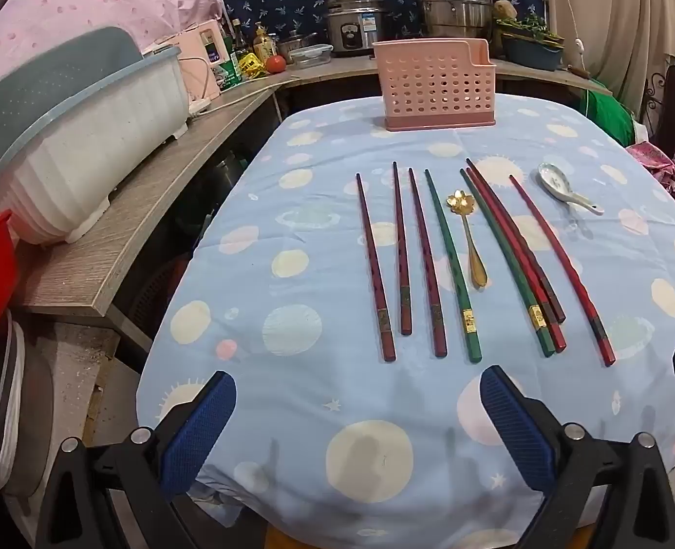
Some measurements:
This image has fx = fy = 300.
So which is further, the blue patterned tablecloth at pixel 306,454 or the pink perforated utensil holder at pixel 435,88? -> The pink perforated utensil holder.
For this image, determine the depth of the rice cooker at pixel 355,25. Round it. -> Roughly 78 centimeters.
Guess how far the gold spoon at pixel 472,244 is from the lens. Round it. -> Roughly 24 centimeters.
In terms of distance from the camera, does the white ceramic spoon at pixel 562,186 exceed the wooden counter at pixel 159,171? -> Nope.
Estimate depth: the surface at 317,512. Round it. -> Roughly 13 centimeters.
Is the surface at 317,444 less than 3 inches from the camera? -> Nope.
